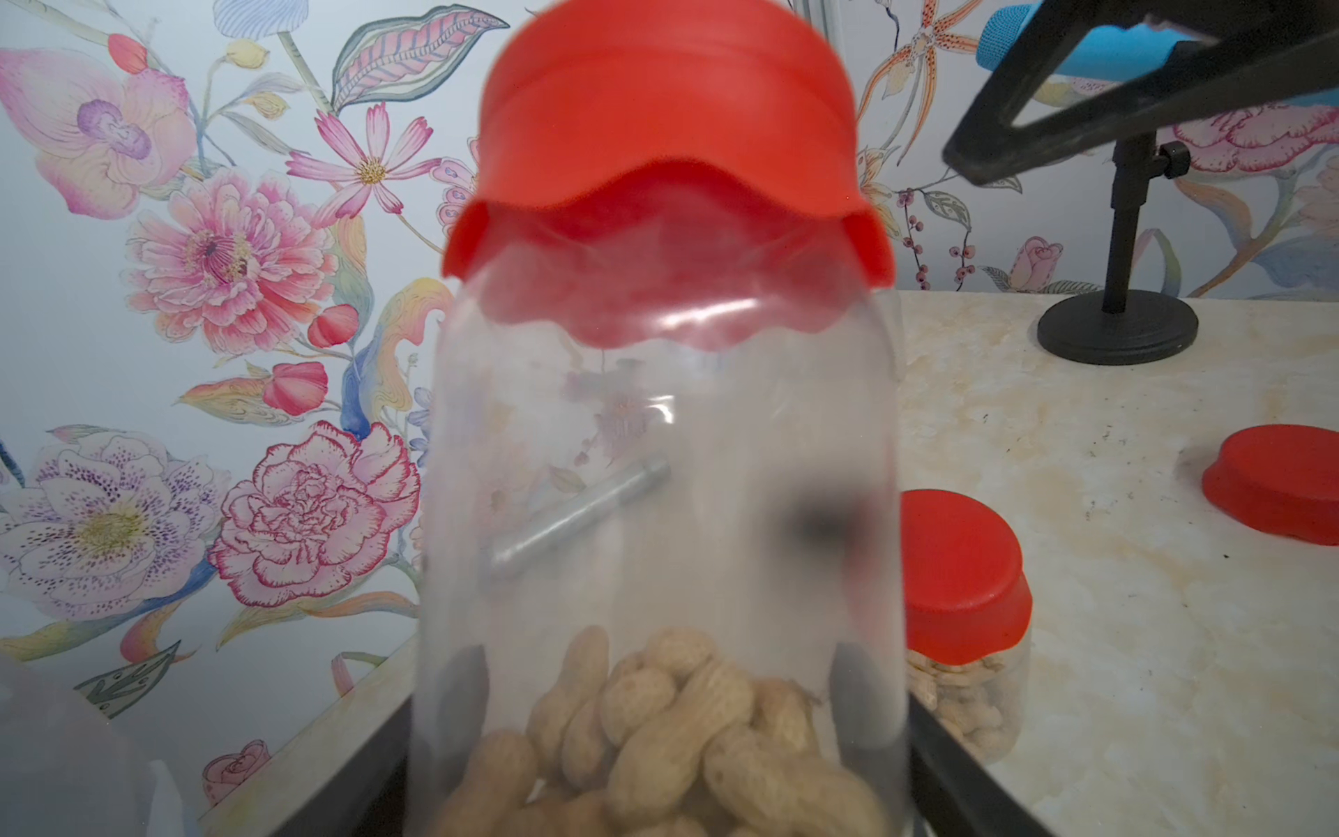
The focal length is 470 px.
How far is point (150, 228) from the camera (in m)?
0.310
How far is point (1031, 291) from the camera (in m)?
0.619
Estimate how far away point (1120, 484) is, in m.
0.337
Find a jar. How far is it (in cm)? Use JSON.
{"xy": [657, 475], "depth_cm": 6.9}
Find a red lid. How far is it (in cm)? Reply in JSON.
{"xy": [969, 597], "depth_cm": 18.3}
